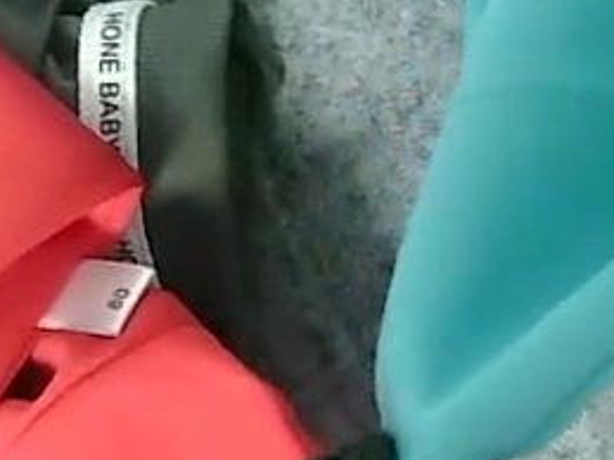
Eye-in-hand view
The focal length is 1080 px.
Let me know whether the printed neck label at (117,69) is farther from the camera than 20 inches. Write 1 for yes and 0 for no. 0
Camera distance of the spot at (141,124)? The range from the camera to the spot at (141,124) is 6.9 inches.
Is the spot at (363,110) at a shallower depth than the spot at (162,50)? Write 1 for yes and 0 for no. 0
closer to camera: the spot at (20,266) or the spot at (266,117)? Between the spot at (20,266) and the spot at (266,117), the one that comes first in depth is the spot at (20,266).
Could you tell me how far apart the printed neck label at (117,69) and the spot at (242,15) really are? The spot at (242,15) lies at a distance from the printed neck label at (117,69) of about 1.1 inches.
